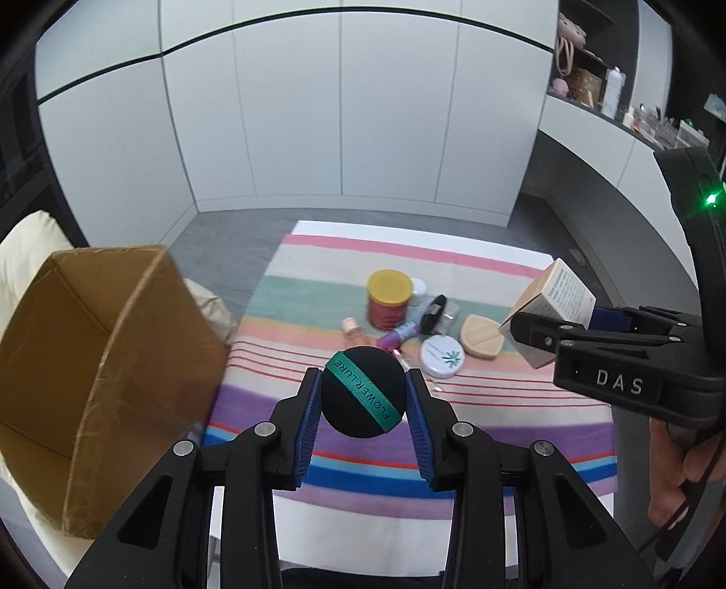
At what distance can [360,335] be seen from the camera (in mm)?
346

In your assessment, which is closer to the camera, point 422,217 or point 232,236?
point 232,236

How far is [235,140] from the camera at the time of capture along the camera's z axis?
107.5cm

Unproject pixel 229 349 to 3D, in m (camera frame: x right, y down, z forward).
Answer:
(-0.181, 0.060, 0.352)

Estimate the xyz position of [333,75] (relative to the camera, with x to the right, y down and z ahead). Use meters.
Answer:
(-0.112, -0.942, 0.844)

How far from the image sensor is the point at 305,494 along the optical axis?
9.12 inches

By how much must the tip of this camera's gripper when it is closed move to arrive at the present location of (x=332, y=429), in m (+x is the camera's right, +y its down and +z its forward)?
(-0.030, 0.099, 0.149)

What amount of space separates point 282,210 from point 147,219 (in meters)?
0.718

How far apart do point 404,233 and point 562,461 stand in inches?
19.08

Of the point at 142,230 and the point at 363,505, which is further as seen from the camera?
the point at 142,230

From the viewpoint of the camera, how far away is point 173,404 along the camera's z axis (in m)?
0.209

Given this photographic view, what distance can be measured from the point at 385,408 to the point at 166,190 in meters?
1.539

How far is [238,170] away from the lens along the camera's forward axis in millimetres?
1210

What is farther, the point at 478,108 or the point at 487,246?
the point at 478,108

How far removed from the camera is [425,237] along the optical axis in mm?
497

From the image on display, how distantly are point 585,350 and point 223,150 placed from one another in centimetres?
152.0

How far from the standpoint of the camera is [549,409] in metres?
0.285

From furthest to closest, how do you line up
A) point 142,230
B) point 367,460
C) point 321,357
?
point 142,230
point 321,357
point 367,460

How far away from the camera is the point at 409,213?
1.360 metres

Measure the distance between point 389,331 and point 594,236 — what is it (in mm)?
1610

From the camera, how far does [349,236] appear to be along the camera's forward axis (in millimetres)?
491

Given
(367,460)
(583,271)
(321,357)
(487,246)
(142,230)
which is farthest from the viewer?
(583,271)

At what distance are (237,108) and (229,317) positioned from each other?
3.810ft

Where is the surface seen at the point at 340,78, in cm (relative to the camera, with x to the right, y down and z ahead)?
(-8.2, -93.1, 85.3)

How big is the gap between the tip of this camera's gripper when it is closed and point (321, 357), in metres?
0.214

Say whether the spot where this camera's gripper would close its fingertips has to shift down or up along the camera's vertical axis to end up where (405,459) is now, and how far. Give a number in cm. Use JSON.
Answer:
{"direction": "down", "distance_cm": 12.7}

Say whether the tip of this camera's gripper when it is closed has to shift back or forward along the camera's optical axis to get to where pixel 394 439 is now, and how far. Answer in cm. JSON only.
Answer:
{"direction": "forward", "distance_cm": 14.3}
